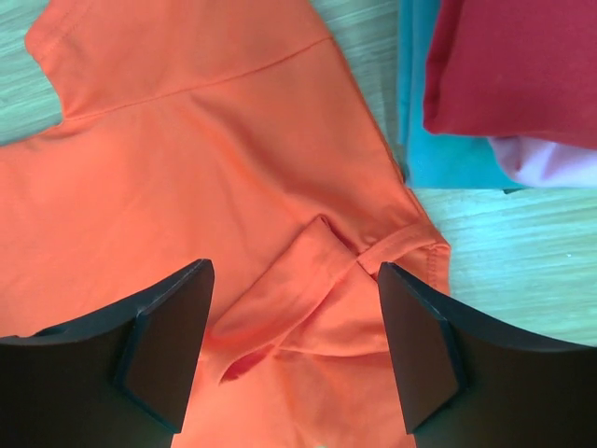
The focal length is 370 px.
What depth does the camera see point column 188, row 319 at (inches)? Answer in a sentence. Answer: The distance from the camera to point column 188, row 319 comes out to 4.7 inches.
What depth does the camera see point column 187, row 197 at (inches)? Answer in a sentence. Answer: The distance from the camera to point column 187, row 197 comes out to 10.0 inches.
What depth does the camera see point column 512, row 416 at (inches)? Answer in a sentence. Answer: The distance from the camera to point column 512, row 416 comes out to 2.4 inches.
